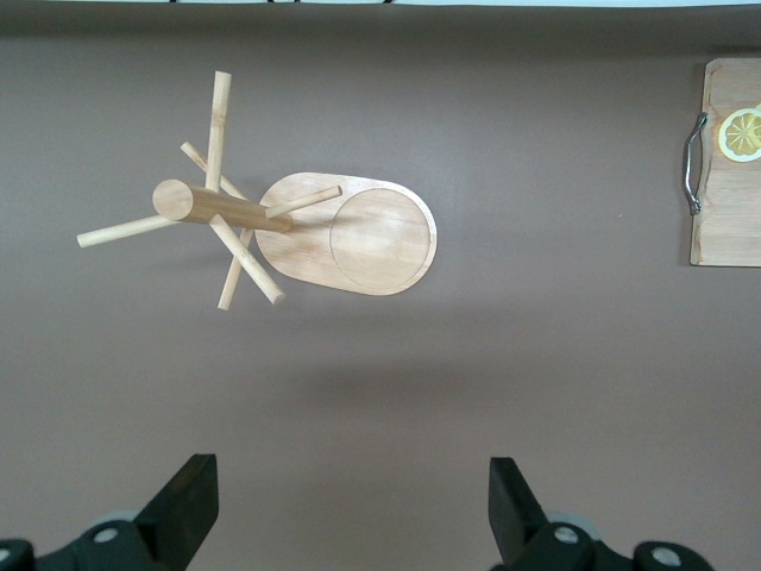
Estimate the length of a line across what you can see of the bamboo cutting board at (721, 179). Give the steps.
Actual span ≈ 23.4 cm
Edge pixels: (721, 58), (721, 265)
Span in pixels = 265 − 58 = 207 px
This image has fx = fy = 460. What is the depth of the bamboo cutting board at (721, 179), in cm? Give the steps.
Distance = focal length × actual span ÷ span in pixels = 460 × 23.4 ÷ 207 = 52.0 cm
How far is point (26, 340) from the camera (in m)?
0.568
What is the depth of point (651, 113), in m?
0.533
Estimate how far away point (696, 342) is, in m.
0.562
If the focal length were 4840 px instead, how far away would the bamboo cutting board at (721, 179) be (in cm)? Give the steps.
Distance = focal length × actual span ÷ span in pixels = 4840 × 23.4 ÷ 207 = 547.1 cm
